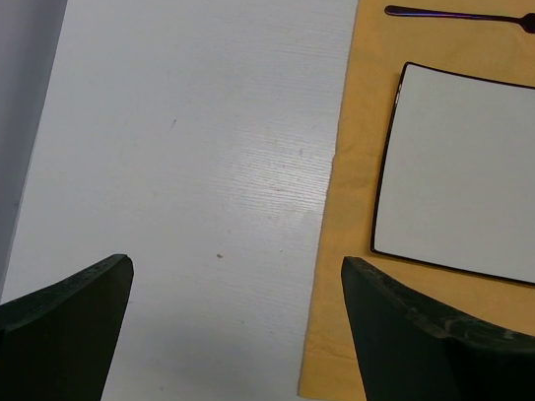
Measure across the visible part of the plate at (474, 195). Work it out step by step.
Actual span ≈ 21.5 cm
Opposite edges: (468, 271), (503, 83)
Span in the image = √((503 − 468)² + (271 − 83)²) = 191 px
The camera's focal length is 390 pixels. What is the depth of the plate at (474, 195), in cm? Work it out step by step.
Distance from the camera = focal length × actual span / span in the image = 390 × 21.5 / 191 = 43.9 cm
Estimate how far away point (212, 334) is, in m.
0.445
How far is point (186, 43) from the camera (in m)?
0.475
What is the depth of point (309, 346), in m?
0.434
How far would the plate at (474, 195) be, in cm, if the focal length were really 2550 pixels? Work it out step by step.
Distance from the camera = focal length × actual span / span in the image = 2550 × 21.5 / 191 = 287.0 cm
